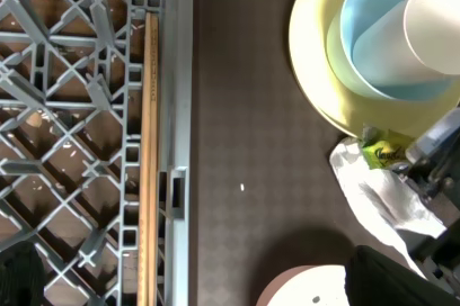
Horizontal direction the white cup must be moved in the image to align with the gripper: left.
Gripper direction (vertical, image) to get closer to the white cup: up.
